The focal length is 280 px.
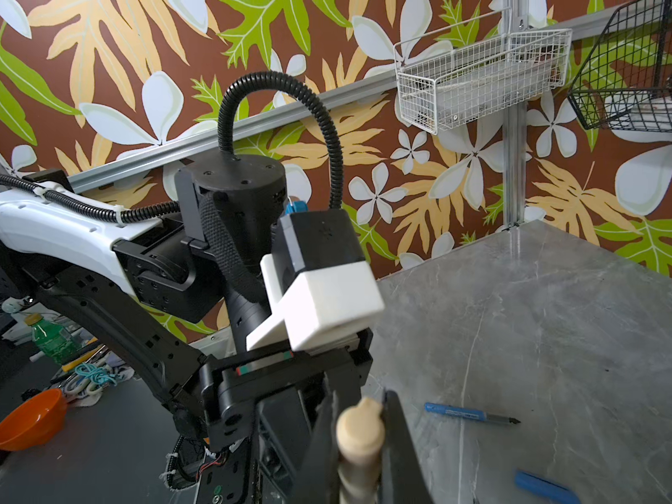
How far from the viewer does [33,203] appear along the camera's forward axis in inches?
11.66

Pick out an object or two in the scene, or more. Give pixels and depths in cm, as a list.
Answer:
- tan cap (360, 431): 7.2 cm

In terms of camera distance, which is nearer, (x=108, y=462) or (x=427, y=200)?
(x=108, y=462)

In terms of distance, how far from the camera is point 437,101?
46.1cm

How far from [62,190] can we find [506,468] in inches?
22.58

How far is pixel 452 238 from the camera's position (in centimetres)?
78.4

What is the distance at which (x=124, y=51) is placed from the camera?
0.493 m

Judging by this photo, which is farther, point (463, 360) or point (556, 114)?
point (556, 114)

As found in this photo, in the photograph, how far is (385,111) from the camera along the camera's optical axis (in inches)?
24.07

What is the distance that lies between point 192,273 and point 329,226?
0.153m

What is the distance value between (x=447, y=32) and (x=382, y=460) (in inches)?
28.52

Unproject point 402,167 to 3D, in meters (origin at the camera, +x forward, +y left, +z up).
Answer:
(0.672, -0.162, 0.189)

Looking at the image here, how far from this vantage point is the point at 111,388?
0.678 meters

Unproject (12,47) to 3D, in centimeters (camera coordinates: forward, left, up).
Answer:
(46.8, 50.2, 29.9)

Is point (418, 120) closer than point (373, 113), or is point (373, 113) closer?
point (418, 120)

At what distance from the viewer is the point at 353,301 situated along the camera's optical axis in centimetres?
10.4

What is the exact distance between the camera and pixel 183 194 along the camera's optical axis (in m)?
0.196

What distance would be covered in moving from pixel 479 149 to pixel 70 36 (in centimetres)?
81.9
